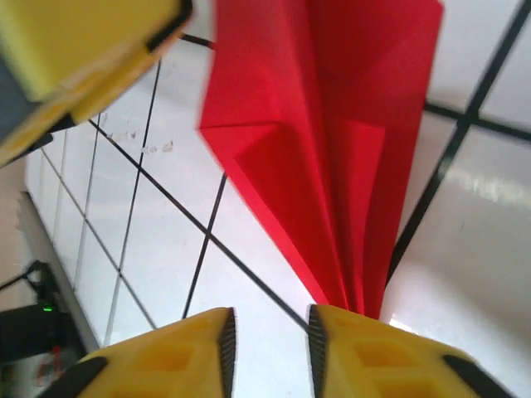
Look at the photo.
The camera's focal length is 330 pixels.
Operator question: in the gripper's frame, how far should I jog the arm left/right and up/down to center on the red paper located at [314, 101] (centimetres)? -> Right 1.7 cm and up 5.0 cm.
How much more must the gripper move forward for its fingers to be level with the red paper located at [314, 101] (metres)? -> 0.065 m.
